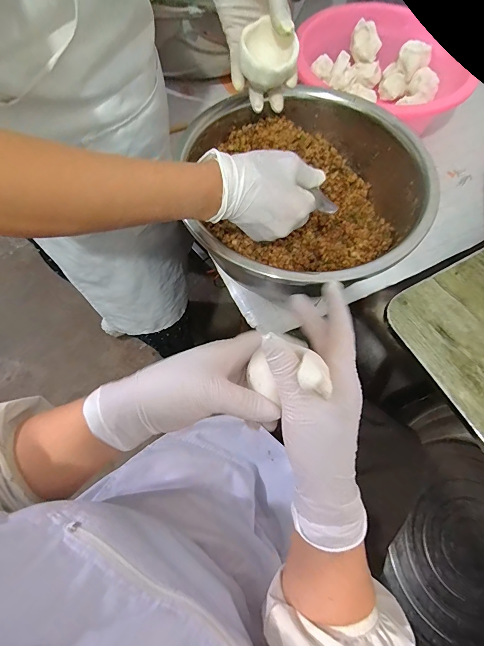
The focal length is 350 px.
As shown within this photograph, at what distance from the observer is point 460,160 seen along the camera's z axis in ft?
1.858

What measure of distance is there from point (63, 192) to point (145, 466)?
364 millimetres

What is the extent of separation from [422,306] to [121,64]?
0.477m

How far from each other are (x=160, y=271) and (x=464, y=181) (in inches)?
20.32

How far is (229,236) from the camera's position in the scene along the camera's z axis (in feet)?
1.392

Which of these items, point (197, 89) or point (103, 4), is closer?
point (103, 4)

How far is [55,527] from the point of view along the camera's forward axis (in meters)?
0.222

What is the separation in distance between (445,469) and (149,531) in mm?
1043

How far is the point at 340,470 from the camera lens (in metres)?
0.228

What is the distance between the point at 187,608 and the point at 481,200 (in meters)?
0.619

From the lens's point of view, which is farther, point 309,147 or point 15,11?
point 309,147

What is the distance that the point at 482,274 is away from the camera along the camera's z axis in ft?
1.672

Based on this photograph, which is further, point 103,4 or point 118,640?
point 103,4

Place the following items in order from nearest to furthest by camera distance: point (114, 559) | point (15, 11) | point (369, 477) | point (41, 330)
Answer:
1. point (114, 559)
2. point (15, 11)
3. point (369, 477)
4. point (41, 330)

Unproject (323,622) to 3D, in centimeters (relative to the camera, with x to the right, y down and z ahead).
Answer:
(5.4, 19.9, 23.2)

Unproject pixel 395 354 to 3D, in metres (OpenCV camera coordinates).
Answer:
(0.499, 0.102, 1.126)

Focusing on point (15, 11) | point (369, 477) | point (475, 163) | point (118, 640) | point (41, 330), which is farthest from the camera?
point (41, 330)

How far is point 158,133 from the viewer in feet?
1.512

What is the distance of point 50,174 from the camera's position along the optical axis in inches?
9.13

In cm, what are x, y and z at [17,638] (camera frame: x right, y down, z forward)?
(-10.3, 14.5, 15.9)

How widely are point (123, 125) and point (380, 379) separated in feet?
3.423

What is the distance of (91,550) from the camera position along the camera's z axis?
0.217 m

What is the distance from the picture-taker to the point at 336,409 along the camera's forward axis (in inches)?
8.97
